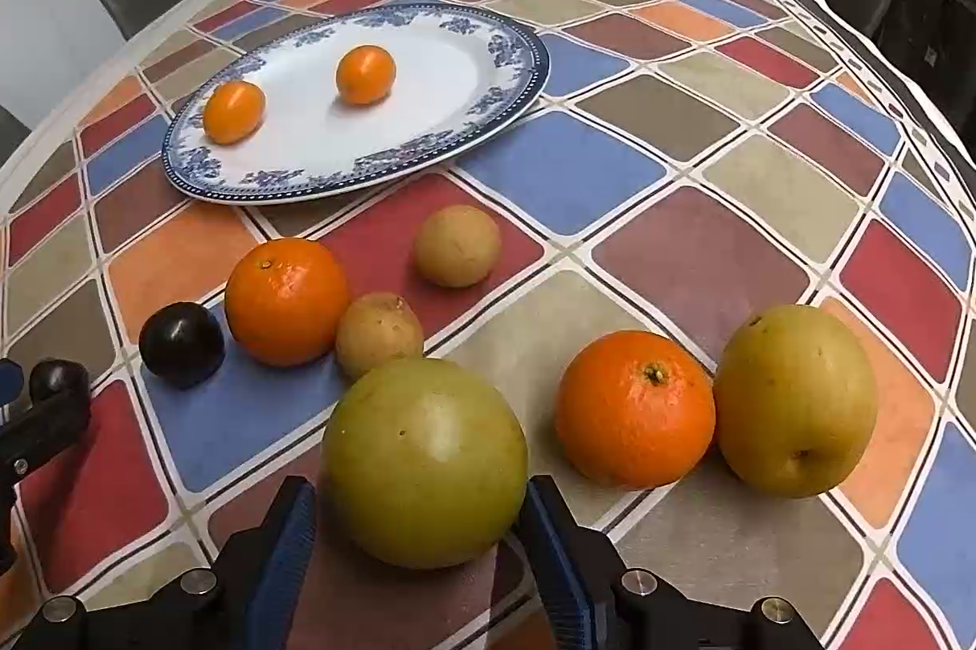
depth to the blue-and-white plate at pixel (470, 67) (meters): 0.238
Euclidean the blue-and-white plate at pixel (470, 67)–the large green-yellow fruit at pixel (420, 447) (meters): 0.230
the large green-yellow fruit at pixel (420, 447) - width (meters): 0.043
